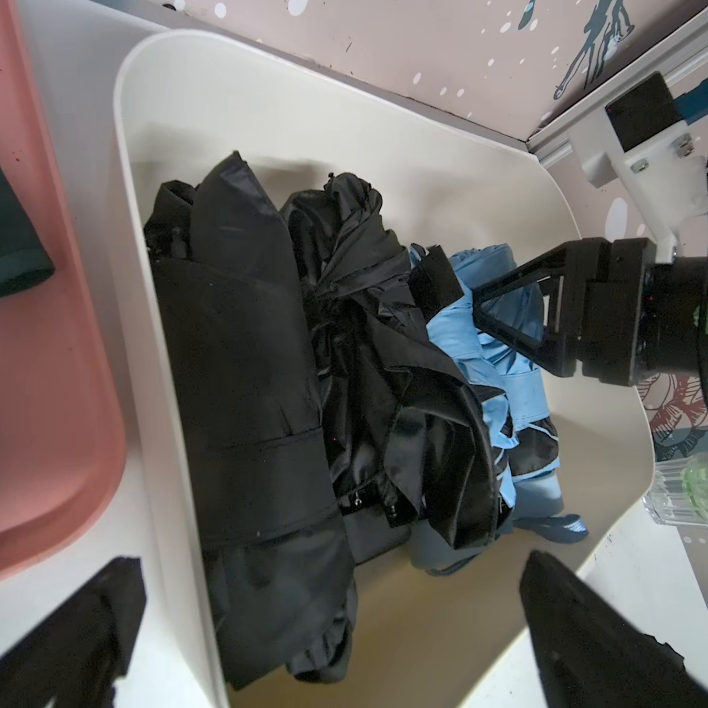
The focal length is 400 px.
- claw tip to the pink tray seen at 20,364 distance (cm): 13.9
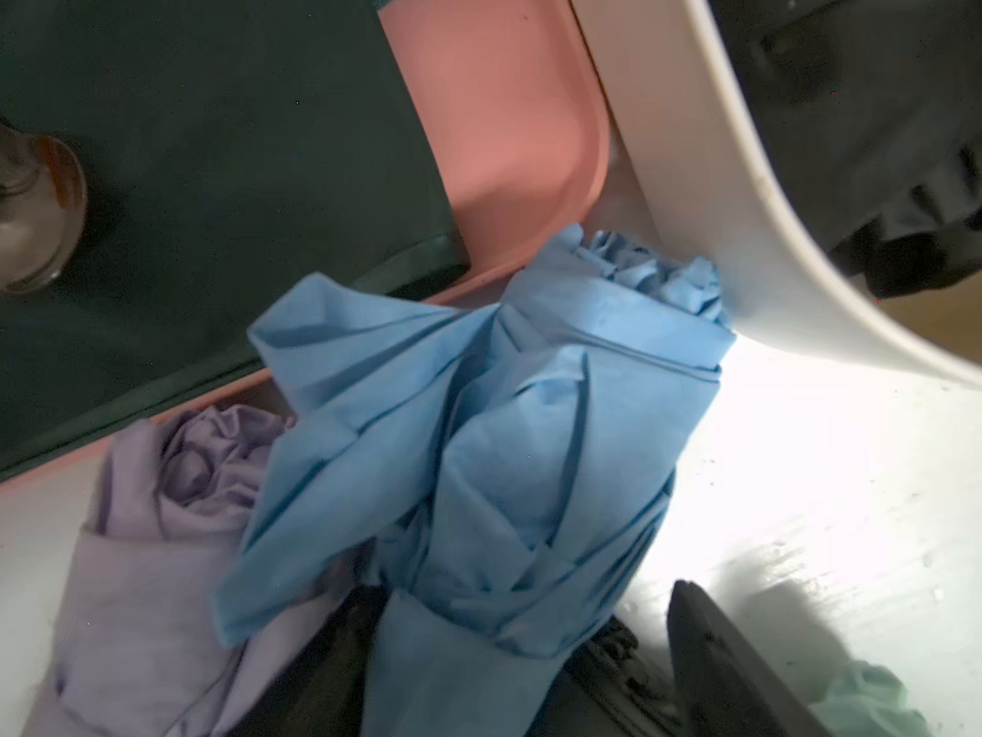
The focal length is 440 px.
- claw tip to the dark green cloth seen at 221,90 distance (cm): 15.8
